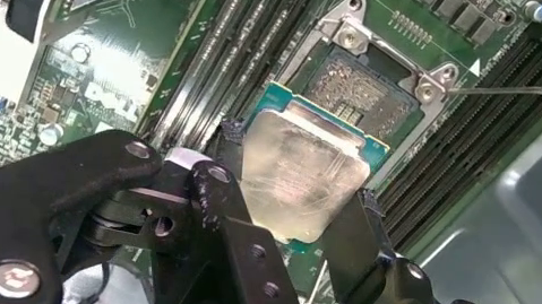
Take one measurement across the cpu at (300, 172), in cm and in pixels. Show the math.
Real size ≈ 4.1 cm
Edges: (242, 139), (348, 200)
Size in pixels = √((348 - 242)² + (200 - 139)²) = 122 px
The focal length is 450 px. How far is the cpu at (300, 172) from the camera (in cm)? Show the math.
Distance = focal length × real size / size in pixels = 450 × 4.1 / 122 = 15.1 cm
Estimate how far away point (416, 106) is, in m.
0.22
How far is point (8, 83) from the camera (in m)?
0.20
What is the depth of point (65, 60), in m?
0.20
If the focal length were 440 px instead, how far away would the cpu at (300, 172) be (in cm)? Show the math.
Distance = focal length × real size / size in pixels = 440 × 4.1 / 122 = 14.8 cm
